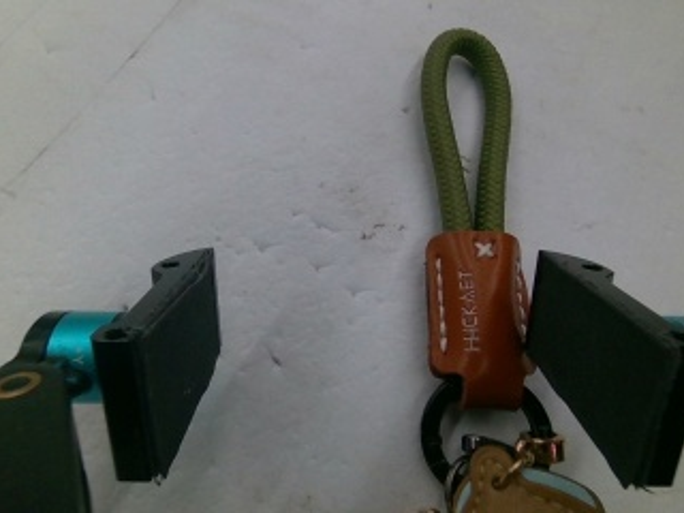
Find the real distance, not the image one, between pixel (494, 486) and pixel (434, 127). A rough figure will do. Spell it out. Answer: Nine centimetres
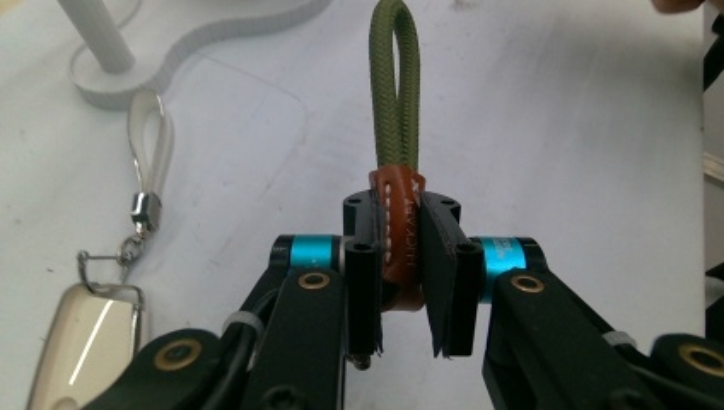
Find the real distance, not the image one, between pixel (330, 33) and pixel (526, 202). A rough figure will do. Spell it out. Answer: Nineteen centimetres
